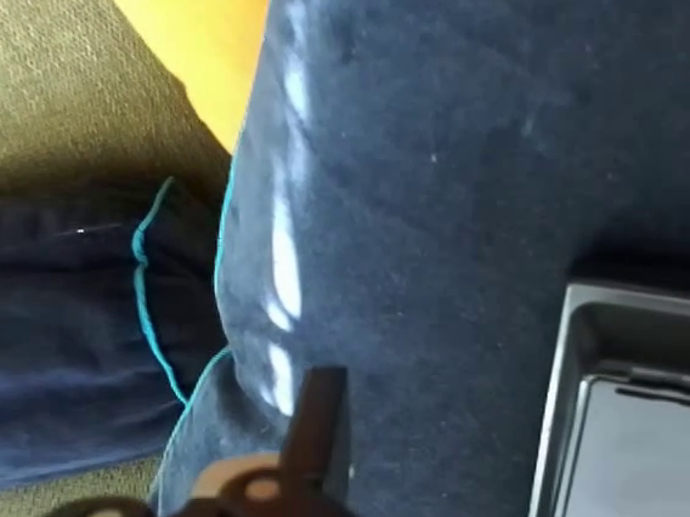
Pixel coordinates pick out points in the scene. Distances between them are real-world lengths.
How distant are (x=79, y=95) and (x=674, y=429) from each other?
1.390ft

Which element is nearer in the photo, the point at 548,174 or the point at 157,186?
the point at 548,174

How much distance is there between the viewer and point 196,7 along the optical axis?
0.316 meters

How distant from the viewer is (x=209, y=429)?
1.029 feet

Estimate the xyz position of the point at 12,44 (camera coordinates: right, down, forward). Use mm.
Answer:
(-180, -117, 510)

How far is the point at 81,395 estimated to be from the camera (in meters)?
0.512

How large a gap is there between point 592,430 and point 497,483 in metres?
0.056

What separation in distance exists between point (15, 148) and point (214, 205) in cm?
11.9

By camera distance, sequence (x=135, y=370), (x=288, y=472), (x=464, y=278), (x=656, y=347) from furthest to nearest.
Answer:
(x=135, y=370) > (x=464, y=278) > (x=656, y=347) > (x=288, y=472)

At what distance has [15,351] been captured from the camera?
1.649ft

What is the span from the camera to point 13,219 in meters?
0.513

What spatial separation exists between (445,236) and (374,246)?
20mm

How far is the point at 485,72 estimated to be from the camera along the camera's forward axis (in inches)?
7.63

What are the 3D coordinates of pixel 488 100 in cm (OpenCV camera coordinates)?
(3.2, -3.5, 19.6)

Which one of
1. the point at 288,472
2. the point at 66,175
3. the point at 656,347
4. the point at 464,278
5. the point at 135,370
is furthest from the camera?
the point at 66,175

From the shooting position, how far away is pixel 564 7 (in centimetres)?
18.3

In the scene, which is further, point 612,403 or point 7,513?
point 7,513

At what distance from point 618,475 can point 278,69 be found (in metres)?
0.132

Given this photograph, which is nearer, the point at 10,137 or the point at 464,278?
the point at 464,278

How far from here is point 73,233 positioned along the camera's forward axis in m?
0.505

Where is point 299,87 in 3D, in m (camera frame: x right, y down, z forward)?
(-0.011, -0.043, 0.226)

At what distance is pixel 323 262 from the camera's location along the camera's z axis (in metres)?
0.236

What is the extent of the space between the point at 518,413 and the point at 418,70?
9.1cm
